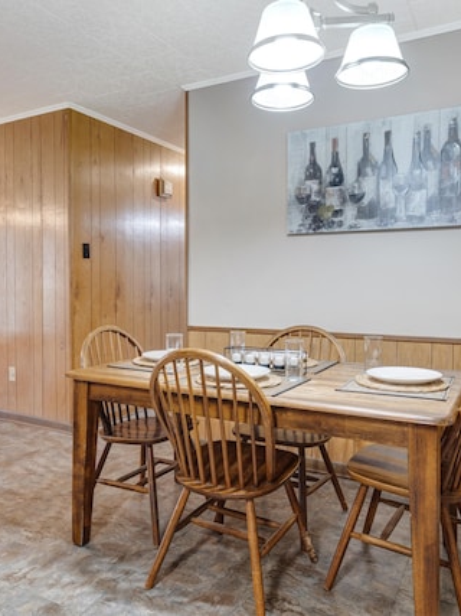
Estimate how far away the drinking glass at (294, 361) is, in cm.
188.0
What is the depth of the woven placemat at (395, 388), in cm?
170.8
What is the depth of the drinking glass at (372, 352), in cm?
193.5
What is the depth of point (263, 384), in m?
1.75
